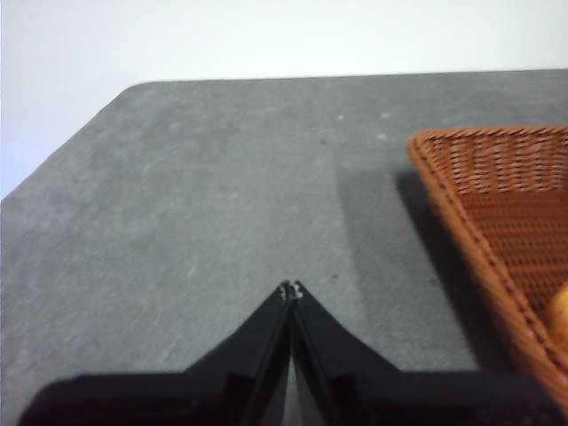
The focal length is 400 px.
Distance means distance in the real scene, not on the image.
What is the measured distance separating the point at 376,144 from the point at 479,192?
0.149 meters

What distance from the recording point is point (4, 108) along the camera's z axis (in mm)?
727

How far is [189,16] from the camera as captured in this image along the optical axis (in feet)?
2.190

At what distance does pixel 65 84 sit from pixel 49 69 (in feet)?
0.108

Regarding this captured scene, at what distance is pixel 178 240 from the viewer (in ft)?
1.167

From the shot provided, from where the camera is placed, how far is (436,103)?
602mm

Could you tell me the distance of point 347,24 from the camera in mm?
677

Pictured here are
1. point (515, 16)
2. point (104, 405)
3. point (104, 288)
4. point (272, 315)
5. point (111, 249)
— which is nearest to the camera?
point (104, 405)

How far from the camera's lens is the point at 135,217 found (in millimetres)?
384

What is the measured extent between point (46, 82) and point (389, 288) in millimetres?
711

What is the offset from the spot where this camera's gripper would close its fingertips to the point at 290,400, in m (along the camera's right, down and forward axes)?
(0.000, 0.081, 0.101)

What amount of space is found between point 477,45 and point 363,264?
56.7cm

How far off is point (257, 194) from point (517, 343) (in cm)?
27.3

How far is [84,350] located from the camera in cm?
26.5

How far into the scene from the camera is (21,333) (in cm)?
27.8

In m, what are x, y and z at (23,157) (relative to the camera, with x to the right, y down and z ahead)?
(-0.516, -0.109, 0.782)

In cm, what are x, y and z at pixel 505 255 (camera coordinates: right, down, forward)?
(16.6, 3.2, 31.4)

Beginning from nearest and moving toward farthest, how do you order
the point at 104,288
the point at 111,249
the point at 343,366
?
1. the point at 343,366
2. the point at 104,288
3. the point at 111,249

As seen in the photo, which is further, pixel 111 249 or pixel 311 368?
pixel 111 249

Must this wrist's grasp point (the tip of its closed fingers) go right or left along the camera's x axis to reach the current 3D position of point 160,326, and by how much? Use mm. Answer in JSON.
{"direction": "left", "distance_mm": 90}

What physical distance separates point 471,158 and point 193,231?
267mm

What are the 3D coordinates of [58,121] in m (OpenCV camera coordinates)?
(-0.431, -0.172, 0.751)

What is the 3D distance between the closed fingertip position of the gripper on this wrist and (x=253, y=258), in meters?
0.203

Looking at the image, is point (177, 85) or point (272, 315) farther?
point (177, 85)

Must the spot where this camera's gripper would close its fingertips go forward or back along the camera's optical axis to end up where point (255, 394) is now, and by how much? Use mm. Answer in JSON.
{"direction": "back", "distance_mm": 59}

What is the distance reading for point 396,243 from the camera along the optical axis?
13.50 inches

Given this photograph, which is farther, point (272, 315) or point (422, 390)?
point (272, 315)
